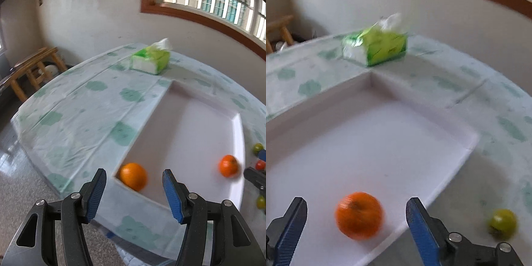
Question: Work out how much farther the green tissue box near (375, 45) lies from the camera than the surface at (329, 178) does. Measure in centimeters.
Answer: about 18.2 centimeters

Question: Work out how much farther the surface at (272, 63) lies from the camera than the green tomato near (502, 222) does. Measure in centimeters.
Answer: about 23.7 centimeters

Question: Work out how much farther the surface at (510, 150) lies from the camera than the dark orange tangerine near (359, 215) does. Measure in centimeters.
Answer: about 13.2 centimeters

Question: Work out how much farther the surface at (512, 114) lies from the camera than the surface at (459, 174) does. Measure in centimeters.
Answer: about 12.1 centimeters

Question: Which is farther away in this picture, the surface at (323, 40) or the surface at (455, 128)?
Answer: the surface at (323, 40)

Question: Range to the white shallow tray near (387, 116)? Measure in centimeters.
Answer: about 27.3 centimeters

